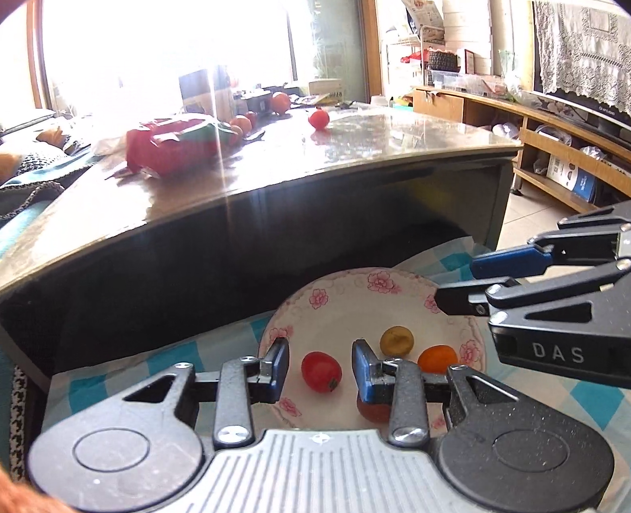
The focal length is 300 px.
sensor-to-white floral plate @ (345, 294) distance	277 millimeters.
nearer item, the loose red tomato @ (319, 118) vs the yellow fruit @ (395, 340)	The yellow fruit.
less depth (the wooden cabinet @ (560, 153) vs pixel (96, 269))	Pixel (96, 269).
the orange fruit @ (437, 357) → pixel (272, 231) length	157 millimeters.
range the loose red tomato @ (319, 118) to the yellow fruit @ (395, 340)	274 millimeters.
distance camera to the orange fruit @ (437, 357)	195 millimeters.
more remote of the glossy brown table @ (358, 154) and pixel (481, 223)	Pixel (481, 223).
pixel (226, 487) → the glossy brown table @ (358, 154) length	243 millimeters.
